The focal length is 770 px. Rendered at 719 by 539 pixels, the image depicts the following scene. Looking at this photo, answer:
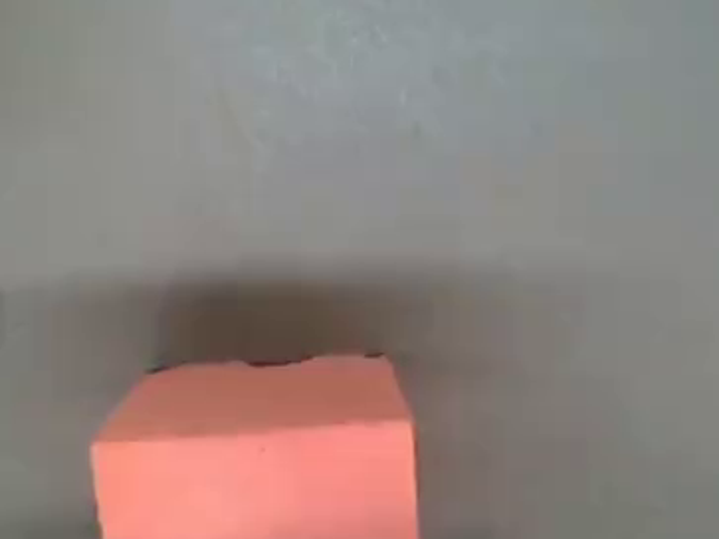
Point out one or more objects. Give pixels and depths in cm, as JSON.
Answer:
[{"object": "red cube", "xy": [258, 532], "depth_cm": 13.9}]

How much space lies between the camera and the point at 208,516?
0.453 ft

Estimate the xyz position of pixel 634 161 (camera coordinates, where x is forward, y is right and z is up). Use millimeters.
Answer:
(200, 69, 27)

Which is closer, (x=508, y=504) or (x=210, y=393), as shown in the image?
(x=210, y=393)

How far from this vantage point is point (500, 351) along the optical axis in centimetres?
20.3

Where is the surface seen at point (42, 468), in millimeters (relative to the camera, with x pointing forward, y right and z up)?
(201, -87, -54)

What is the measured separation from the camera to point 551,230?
0.200 meters

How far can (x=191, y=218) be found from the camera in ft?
0.644

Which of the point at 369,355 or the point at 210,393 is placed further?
the point at 369,355

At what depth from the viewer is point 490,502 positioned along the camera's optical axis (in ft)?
0.678

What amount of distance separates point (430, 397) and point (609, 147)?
0.078 meters

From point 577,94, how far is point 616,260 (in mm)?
43

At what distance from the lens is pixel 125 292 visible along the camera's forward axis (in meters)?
0.197

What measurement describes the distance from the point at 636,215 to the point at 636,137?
0.019 meters

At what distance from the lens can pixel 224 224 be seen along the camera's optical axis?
0.197 metres

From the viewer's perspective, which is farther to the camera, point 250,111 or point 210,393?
point 250,111

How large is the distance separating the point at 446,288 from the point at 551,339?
0.101 feet

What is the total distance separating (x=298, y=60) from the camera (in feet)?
0.636
